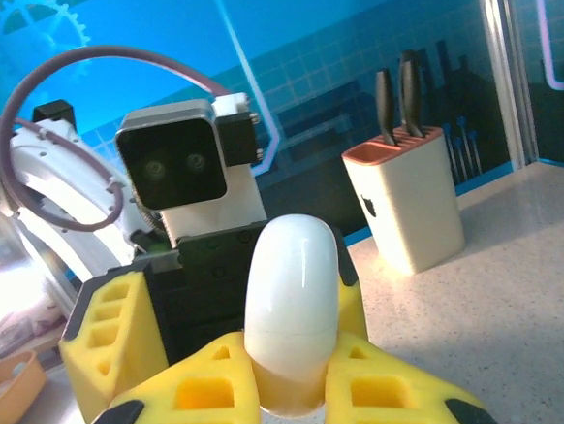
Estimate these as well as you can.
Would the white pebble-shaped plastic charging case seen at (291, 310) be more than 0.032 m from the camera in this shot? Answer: yes
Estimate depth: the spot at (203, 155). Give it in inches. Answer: The spot at (203, 155) sits about 6.5 in away.
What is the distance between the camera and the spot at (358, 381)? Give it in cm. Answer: I'd say 6.9 cm.
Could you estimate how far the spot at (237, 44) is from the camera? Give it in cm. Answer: Approximately 70.3 cm.
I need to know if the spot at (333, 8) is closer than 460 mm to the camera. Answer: no
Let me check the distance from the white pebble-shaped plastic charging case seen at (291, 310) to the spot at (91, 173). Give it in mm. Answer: It's about 333 mm.
